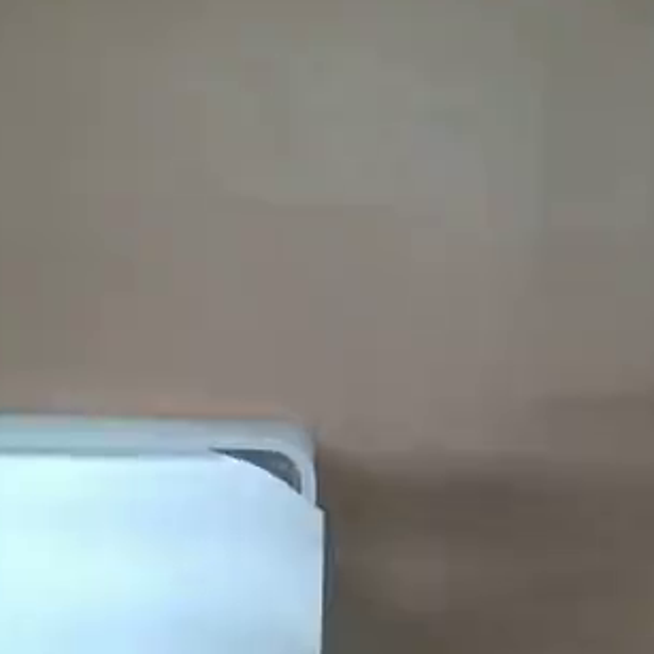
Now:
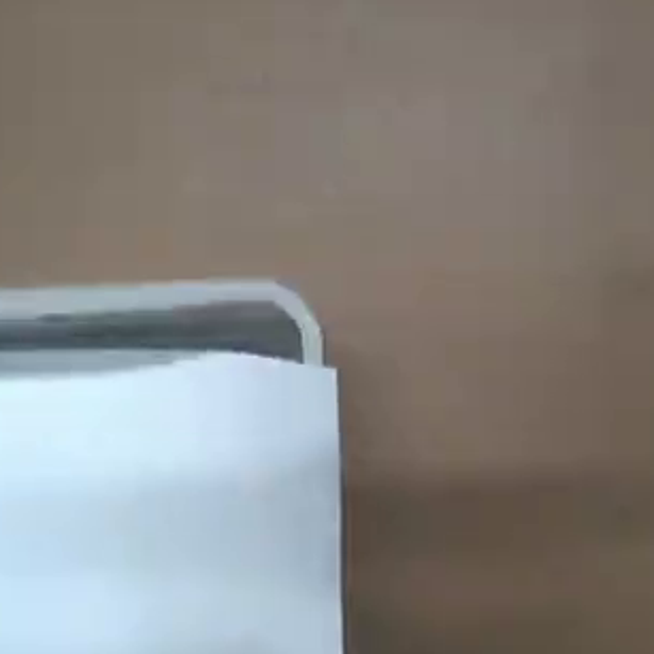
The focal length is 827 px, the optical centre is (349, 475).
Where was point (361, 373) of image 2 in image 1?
[347, 468]
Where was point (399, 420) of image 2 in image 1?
[376, 505]
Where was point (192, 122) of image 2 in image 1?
[223, 269]
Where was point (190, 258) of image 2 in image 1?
[217, 373]
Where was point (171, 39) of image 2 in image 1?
[209, 205]
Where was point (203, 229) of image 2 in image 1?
[228, 351]
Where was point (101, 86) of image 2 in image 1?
[152, 238]
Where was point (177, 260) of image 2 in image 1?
[206, 374]
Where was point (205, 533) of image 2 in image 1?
[219, 586]
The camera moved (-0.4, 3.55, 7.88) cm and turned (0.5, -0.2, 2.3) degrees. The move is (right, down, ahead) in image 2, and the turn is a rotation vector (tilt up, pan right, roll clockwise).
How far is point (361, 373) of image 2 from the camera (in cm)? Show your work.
Same point in image 1: (347, 468)
Lens distortion: small
With the camera's turn undone = (347, 468) rotated by (-0.5, 0.2, -2.3) degrees = (350, 475)
Parallax in y = 475 - 373 = 102 px
Pixels from centre = 475 - 475 = 0 px
Depth = (focal length * move down - pixels from centre * move ahead) / parallax = (827 * 3.55 - 0 * 7.88) / 102 = (2935.85 - 0) / 102 = 2935.85 / 102 = 28.8 cm
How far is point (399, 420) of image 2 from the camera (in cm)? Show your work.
Same point in image 1: (376, 505)
Lens distortion: small
With the camera's turn undone = (376, 505) rotated by (-0.5, 0.2, -2.3) degrees = (380, 511)
Parallax in y = 511 - 420 = 91 px
Pixels from centre = 511 - 475 = 36 px
Depth = (focal length * move down - pixels from centre * move ahead) / parallax = (827 * 3.55 - 36 * 7.88) / 91 = (2935.85 - 283.68) / 91 = 2652.17 / 91 = 29.1 cm
